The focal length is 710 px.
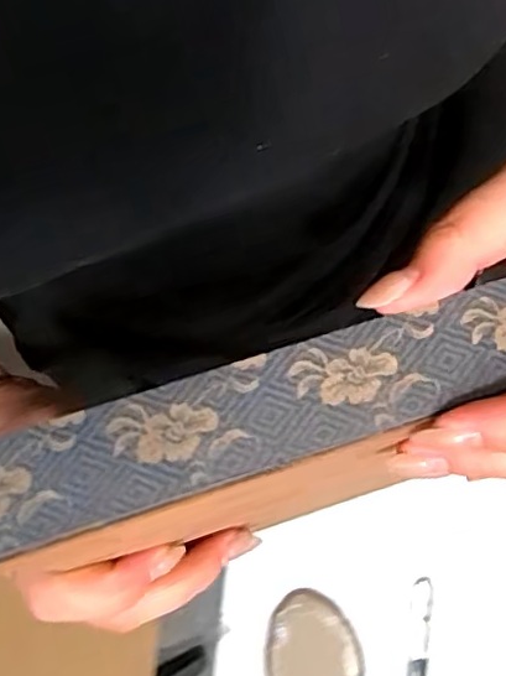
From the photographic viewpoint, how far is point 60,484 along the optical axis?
193 mm

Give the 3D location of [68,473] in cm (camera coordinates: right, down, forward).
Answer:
(-4.8, 3.5, 19.3)

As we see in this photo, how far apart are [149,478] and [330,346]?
60 millimetres

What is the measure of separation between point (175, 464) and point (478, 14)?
0.519 feet

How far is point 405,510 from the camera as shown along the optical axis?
71.2 cm

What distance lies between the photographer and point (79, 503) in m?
0.191

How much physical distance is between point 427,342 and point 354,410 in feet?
0.093

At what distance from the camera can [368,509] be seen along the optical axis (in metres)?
0.717

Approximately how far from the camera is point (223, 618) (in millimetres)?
705

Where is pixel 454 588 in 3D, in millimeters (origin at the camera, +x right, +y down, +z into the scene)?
(195, 240, 685)

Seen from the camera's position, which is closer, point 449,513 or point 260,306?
point 260,306

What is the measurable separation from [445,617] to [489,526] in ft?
0.311

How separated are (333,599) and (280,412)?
1.848 feet

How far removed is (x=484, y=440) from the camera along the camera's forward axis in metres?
0.180

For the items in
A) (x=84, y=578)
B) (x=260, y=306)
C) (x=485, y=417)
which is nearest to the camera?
(x=485, y=417)

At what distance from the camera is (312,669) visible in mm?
692

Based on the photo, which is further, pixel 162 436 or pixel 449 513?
pixel 449 513

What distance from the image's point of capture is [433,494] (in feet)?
2.346

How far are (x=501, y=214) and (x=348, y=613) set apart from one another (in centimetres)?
58.5

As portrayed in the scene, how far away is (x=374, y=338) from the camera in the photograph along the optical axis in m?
0.197

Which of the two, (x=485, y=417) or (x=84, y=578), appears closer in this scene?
(x=485, y=417)

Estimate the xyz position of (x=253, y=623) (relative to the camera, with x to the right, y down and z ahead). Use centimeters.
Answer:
(0.1, 27.4, 70.3)

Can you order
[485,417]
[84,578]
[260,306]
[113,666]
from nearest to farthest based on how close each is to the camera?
[485,417], [84,578], [260,306], [113,666]
